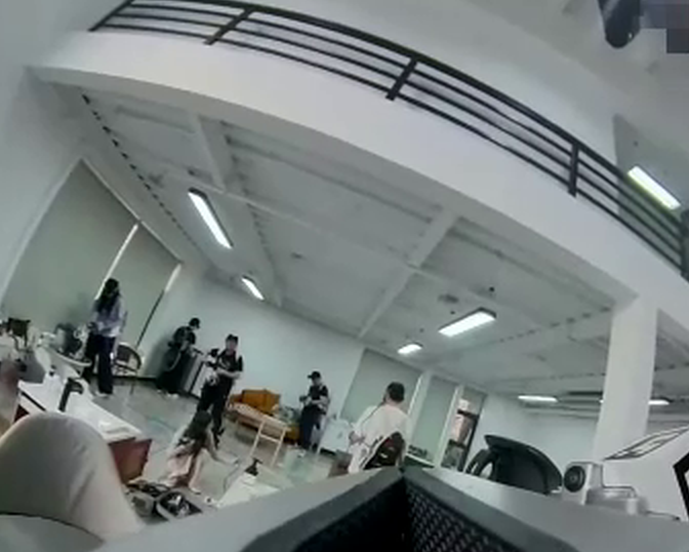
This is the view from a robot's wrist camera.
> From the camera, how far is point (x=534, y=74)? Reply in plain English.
Point (x=534, y=74) is at a depth of 2.49 meters.
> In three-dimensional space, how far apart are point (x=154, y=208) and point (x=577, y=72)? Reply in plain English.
The distance from point (x=154, y=208) to point (x=577, y=72) is 5.77 meters.
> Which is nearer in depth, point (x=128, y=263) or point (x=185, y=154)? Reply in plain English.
Of point (x=128, y=263) and point (x=185, y=154), the one in front from the camera's view is point (x=185, y=154).
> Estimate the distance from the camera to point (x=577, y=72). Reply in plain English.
Point (x=577, y=72) sits 2.36 meters from the camera.
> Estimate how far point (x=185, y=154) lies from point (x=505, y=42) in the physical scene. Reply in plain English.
Taking depth into account, point (x=505, y=42) and point (x=185, y=154) are 3.29 meters apart.
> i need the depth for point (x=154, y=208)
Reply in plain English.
The distance from the camera to point (x=154, y=208) comes out to 4.64 meters.
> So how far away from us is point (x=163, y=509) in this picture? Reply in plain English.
The range from the camera to point (x=163, y=509) is 1.80 meters.
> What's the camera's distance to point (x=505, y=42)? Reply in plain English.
In this image, the depth of point (x=505, y=42) is roughly 2.42 meters.
